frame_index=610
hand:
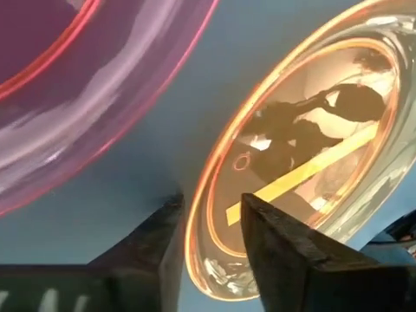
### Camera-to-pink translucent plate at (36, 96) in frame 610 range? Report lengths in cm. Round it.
Relative to the camera, the pink translucent plate at (36, 96) in frame 610 sits at a depth of 6 cm.

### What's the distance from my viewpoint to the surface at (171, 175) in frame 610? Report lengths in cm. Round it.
The camera depth at the surface at (171, 175) in frame 610 is 9 cm.

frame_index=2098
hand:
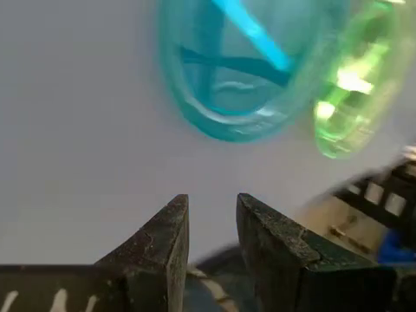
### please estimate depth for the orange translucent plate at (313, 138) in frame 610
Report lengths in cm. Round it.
The photo places the orange translucent plate at (313, 138) in frame 610 at a depth of 12 cm.

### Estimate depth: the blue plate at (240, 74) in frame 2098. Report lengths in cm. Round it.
The distance from the camera to the blue plate at (240, 74) in frame 2098 comes out to 19 cm.

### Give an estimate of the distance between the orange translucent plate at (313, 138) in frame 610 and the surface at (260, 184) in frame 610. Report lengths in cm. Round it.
The estimated distance from the surface at (260, 184) in frame 610 to the orange translucent plate at (313, 138) in frame 610 is 3 cm.

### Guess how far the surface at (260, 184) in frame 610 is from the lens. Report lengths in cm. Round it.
The surface at (260, 184) in frame 610 appears at a camera distance of 12 cm.

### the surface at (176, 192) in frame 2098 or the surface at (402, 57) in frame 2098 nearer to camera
Comparing the surface at (176, 192) in frame 2098 and the surface at (402, 57) in frame 2098, the smaller distance from the camera belongs to the surface at (176, 192) in frame 2098.

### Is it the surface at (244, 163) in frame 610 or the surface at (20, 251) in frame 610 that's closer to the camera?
Of the surface at (244, 163) in frame 610 and the surface at (20, 251) in frame 610, nearest the camera position is the surface at (20, 251) in frame 610.

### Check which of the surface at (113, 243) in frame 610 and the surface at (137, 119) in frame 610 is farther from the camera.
From the camera's viewpoint, the farther of the surface at (113, 243) in frame 610 and the surface at (137, 119) in frame 610 is the surface at (113, 243) in frame 610.

